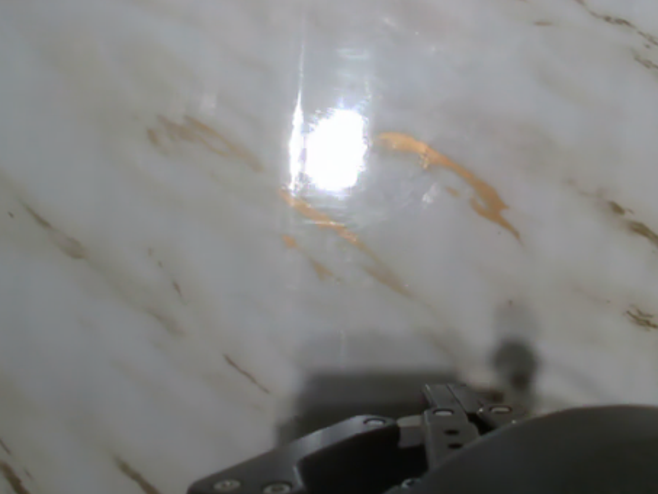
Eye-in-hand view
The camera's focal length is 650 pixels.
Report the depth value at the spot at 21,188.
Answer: 0.42 m
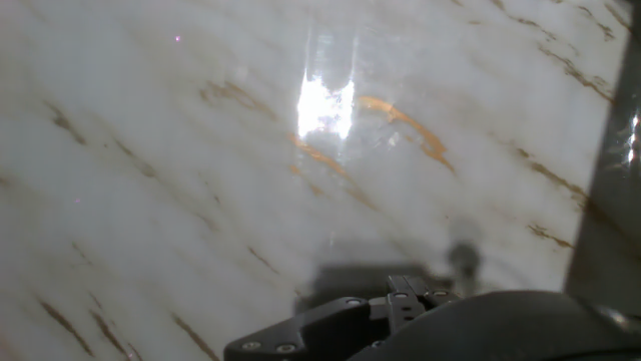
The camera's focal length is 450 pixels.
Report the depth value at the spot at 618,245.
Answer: 0.41 m
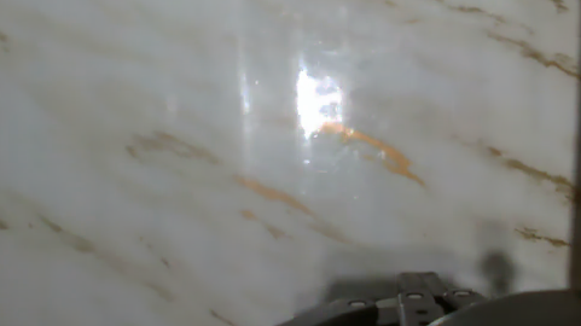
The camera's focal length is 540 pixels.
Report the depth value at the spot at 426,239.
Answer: 0.44 m
